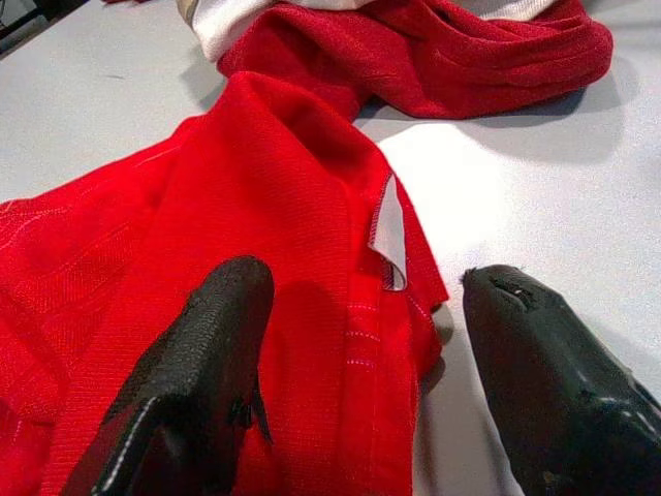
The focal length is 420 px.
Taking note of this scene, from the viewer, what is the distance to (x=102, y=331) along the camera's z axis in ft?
0.388

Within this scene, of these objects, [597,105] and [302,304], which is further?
[597,105]

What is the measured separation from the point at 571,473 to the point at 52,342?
0.435 ft

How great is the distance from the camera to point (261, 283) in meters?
0.096

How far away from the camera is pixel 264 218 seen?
126mm

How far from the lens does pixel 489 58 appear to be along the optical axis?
16.2cm

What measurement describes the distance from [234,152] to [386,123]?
0.083 meters

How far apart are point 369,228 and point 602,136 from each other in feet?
0.334

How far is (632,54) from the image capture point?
0.576ft

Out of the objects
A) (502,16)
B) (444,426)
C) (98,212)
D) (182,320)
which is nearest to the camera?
(182,320)

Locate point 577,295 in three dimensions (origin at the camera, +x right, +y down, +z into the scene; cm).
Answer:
(6.8, 1.3, 11.8)

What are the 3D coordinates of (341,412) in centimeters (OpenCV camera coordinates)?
(0.1, 3.6, 9.2)

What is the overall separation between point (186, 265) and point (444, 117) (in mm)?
125

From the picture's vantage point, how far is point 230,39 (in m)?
0.224

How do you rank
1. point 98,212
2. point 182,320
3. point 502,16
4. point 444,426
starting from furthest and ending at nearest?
1. point 502,16
2. point 98,212
3. point 444,426
4. point 182,320

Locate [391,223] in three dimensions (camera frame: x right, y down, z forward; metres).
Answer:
(0.015, -0.007, 0.115)

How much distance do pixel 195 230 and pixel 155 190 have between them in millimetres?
33

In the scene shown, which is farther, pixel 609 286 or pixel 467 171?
pixel 467 171

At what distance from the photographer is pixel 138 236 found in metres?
0.143

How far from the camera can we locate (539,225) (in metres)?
0.136

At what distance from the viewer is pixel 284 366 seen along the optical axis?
0.347ft

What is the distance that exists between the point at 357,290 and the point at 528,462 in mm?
51

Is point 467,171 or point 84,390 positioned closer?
point 84,390
